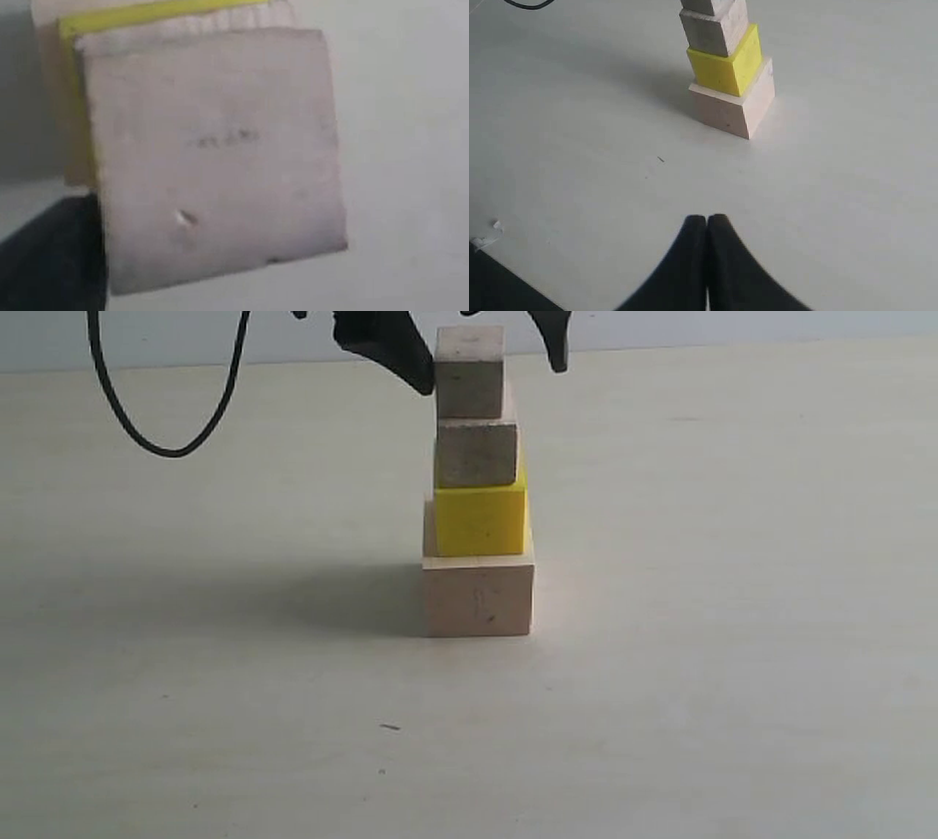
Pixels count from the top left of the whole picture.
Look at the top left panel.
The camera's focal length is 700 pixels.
Q: in the tool frame, how should the end effector translate to align with the top cube near (217,156)? Approximately 1.7 centimeters left and 1.9 centimeters up.
